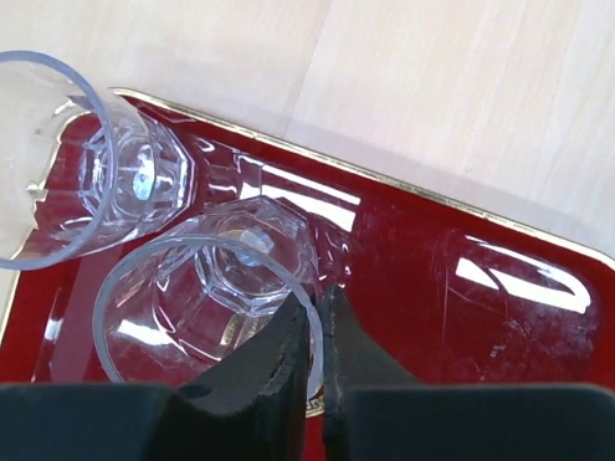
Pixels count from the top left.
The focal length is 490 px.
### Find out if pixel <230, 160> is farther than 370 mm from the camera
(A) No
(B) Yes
(A) No

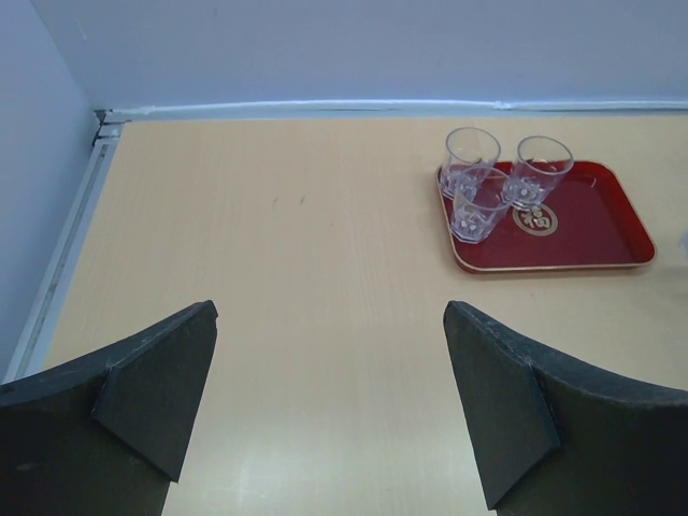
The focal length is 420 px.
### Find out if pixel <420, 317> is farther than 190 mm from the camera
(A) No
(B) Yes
(B) Yes

